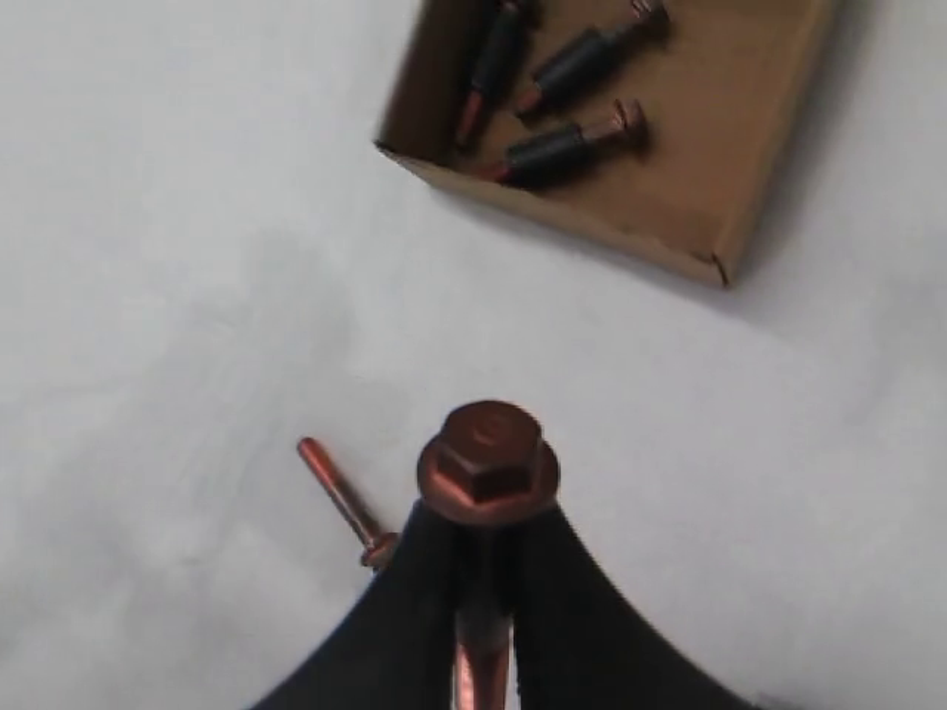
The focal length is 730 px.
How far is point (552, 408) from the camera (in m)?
0.32
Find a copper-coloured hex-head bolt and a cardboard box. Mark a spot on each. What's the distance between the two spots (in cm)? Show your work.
Copper-coloured hex-head bolt: at (489, 472), depth ≈ 9.0 cm
Cardboard box: at (718, 92), depth ≈ 30.1 cm
Difference in the image plane ≈ 14.9 cm
Depth difference = 30.1 - 9.0 = 21.1 cm
Distance = sqrt(difference in the image plane^2 + depth difference^2) = sqrt(14.9^2 + 21.1^2) = 25.8 cm
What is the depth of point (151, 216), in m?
0.40
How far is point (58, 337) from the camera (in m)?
0.42
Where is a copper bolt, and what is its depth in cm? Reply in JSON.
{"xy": [379, 543], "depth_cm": 32.8}
